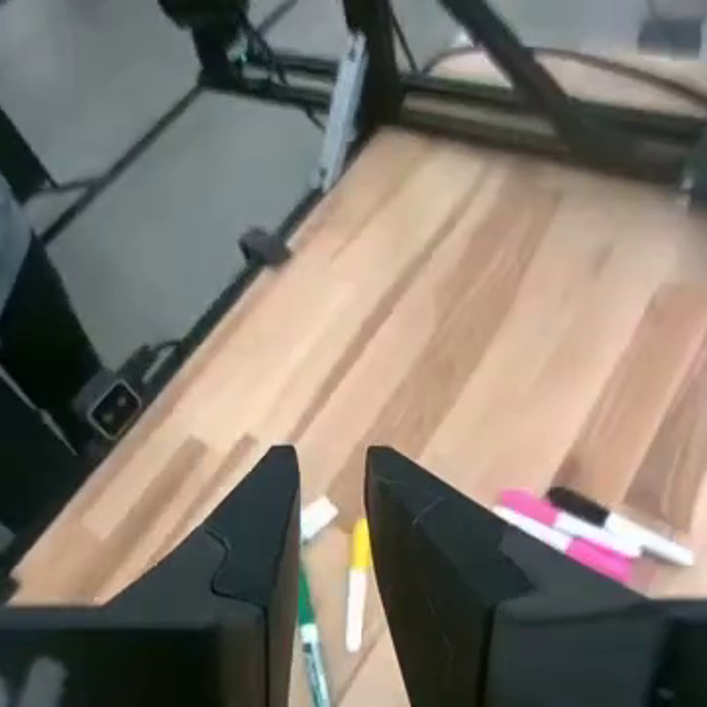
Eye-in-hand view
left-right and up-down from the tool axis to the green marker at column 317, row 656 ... right by 2.0 centimetres / down by 27.2 centimetres
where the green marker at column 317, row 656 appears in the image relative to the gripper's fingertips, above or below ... below
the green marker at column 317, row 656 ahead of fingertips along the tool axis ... 22.2 centimetres
